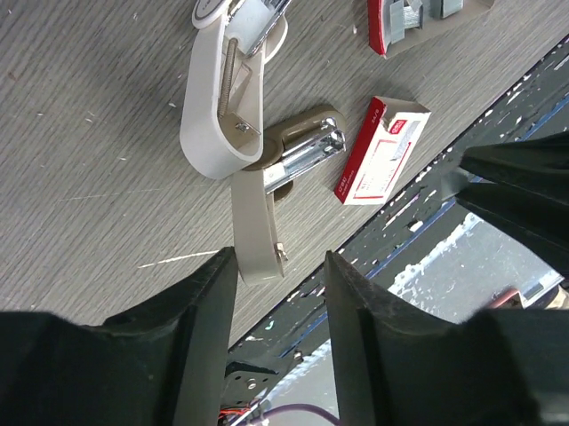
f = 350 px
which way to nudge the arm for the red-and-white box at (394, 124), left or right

right

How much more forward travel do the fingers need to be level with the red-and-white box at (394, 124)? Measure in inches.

3.1

